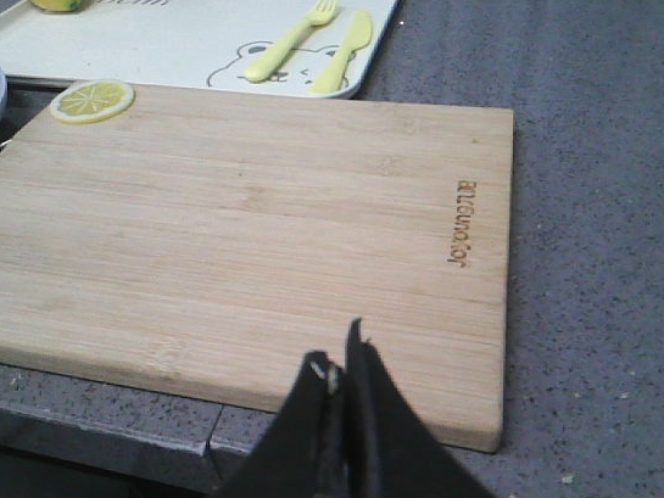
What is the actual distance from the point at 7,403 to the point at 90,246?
3.42 inches

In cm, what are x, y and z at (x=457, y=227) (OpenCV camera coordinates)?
(6.6, -1.2, 31.4)

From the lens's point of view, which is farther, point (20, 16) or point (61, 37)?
point (20, 16)

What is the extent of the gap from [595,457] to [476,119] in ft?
0.735

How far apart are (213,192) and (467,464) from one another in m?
0.201

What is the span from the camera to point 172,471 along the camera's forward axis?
26.5cm

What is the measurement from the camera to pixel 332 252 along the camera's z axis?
0.306 metres

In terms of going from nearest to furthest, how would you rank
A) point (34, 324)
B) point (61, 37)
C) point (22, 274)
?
point (34, 324) < point (22, 274) < point (61, 37)

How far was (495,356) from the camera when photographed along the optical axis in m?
0.255

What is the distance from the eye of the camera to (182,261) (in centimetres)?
30.8

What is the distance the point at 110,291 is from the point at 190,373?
0.224ft

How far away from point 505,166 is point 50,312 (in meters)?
0.256

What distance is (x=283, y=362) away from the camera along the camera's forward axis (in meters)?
0.259

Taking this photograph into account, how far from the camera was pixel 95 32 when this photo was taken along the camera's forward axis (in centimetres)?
56.3

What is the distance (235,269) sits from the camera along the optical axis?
301 mm

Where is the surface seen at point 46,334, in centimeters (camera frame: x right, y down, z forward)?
(-13.0, 3.9, 27.8)

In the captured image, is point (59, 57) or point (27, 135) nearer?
point (27, 135)

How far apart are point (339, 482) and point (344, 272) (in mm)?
206

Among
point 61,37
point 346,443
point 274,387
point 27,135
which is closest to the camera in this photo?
point 346,443

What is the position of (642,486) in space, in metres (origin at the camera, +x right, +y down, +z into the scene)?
(0.115, 0.088, 0.228)

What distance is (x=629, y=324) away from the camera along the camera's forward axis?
0.928ft

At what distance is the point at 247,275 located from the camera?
0.975 ft

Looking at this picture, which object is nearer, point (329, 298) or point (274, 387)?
point (274, 387)
